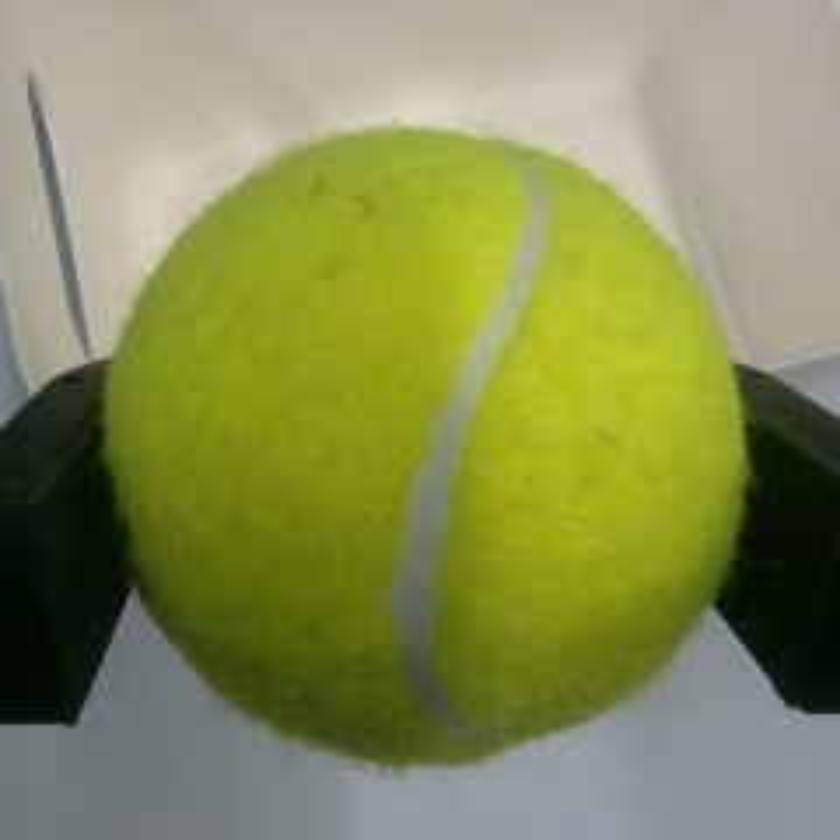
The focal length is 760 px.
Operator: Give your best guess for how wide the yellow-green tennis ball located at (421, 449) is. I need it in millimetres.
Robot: 60 mm
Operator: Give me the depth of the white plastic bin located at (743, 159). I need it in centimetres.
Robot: 29.3 cm
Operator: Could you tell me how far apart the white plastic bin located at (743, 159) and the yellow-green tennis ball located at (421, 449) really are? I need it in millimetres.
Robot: 294 mm
